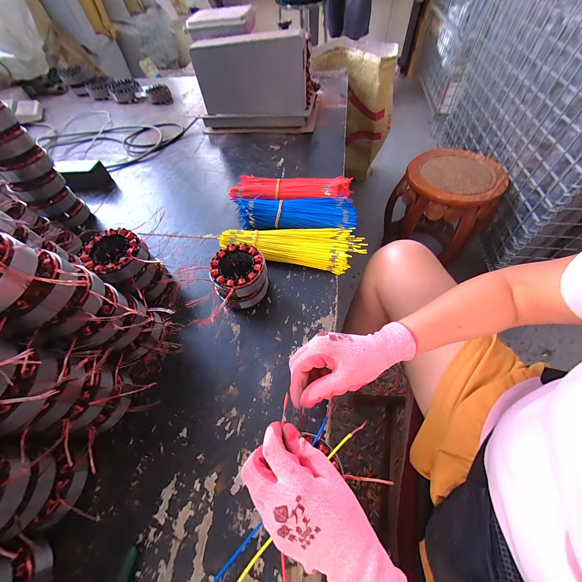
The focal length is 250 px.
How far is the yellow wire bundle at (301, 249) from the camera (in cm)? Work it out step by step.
Opposite edges: (221, 247), (367, 247)
Real size ~ 28.2 cm
Size in pixels = 367 - 221 = 146 px
Depth = focal length * real size / size in pixels = 250 * 28.2 / 146 = 48.3 cm
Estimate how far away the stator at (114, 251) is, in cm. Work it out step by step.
Opposite edges: (96, 273), (136, 234)
Real size ~ 8.9 cm
Size in pixels = sqrt((136 - 96)**2 + (273 - 234)**2) = 56 px
Depth = focal length * real size / size in pixels = 250 * 8.9 / 56 = 39.7 cm
